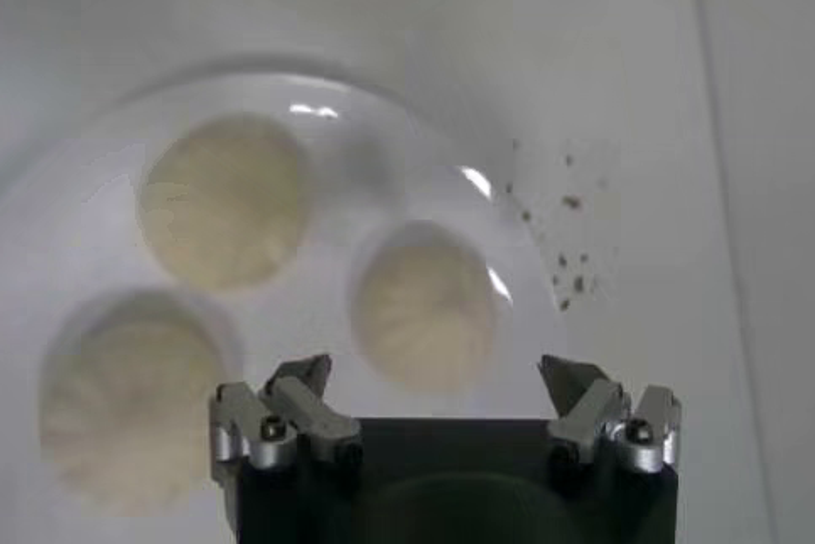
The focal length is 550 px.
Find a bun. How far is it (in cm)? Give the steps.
Location: (424, 311)
Edge pixels: (425, 242), (425, 391)
Size in pixels = 391 - 242 = 149 px
True size ≈ 8.4 cm
Depth = focal length × true size / size in pixels = 550 × 8.4 / 149 = 31.0 cm
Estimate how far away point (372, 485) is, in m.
0.138
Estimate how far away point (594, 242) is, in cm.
35.9
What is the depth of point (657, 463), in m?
0.147
